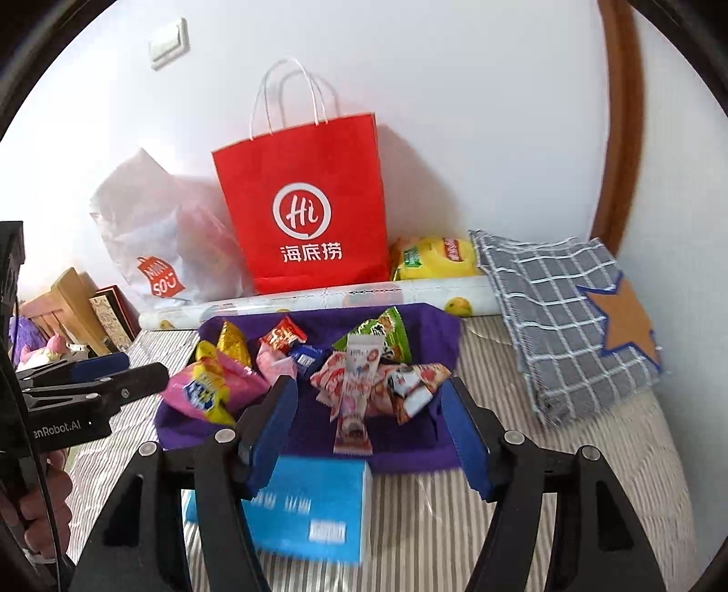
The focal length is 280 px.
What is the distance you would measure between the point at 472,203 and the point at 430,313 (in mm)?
236

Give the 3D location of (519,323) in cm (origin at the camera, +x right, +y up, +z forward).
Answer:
(17.5, -1.5, 29.4)

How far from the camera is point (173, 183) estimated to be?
334mm

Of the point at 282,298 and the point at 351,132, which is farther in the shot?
the point at 282,298

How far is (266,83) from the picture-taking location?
1.007ft

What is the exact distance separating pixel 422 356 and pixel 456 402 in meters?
0.233

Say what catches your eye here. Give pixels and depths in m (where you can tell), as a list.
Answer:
- yellow chips bag (432, 257): 0.435 m
- red packet (282, 337): 0.351 m
- long pink stick packet (353, 396): 0.240 m
- purple cloth (410, 437): 0.250 m
- checked cushion (564, 319): 0.315 m
- green packet (382, 337)

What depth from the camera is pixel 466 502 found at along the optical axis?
0.661 ft

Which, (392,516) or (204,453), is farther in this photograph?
(392,516)

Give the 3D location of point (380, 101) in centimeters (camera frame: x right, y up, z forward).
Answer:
(1.5, 31.5, 33.7)

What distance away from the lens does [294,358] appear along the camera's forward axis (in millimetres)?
337

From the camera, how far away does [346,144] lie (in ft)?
0.961

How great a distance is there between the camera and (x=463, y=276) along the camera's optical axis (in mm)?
419

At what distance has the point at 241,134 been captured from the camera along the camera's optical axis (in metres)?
0.362

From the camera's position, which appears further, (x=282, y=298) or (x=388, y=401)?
(x=282, y=298)

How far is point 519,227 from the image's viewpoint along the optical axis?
1.539 ft

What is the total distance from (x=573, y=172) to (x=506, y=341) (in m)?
0.362

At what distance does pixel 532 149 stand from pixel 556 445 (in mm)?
451
